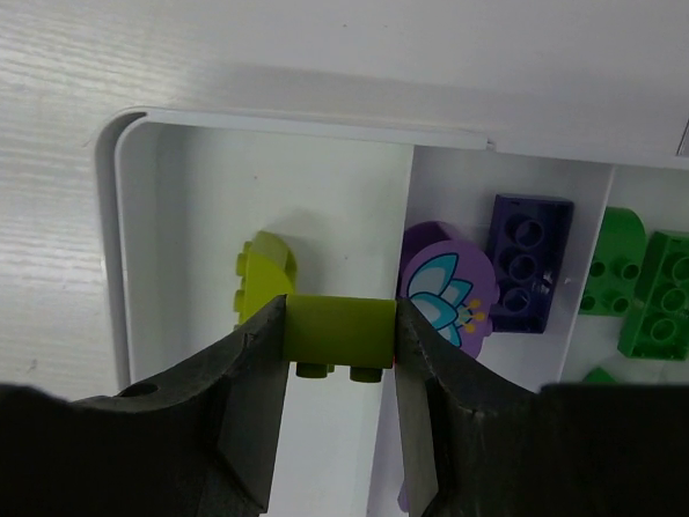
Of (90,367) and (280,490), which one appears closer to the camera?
(90,367)

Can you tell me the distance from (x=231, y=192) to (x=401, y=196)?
7.4 centimetres

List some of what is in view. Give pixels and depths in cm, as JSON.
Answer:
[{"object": "yellow-green lego", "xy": [338, 337], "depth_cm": 13.6}, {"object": "white container", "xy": [112, 218], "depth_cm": 16.2}]

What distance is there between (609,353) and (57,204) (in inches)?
10.80

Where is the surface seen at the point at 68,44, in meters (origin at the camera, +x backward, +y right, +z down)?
(-0.177, -0.108, -0.084)

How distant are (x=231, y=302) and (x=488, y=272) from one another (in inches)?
4.58

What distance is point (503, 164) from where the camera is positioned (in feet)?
0.640

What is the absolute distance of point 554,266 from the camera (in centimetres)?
20.1

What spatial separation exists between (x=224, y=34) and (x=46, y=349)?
16.8 cm

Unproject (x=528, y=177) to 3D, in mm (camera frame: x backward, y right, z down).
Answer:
(-197, 81, -36)

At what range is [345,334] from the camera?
0.446 ft

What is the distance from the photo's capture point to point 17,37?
0.576 ft

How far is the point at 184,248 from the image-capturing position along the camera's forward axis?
203mm

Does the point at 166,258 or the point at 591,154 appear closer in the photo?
the point at 591,154

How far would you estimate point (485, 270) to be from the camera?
180 millimetres

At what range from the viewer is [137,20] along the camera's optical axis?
0.175 m

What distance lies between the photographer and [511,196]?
0.195 meters

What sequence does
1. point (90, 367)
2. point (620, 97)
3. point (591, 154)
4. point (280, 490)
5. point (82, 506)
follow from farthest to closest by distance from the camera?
point (280, 490) > point (90, 367) > point (620, 97) > point (591, 154) > point (82, 506)
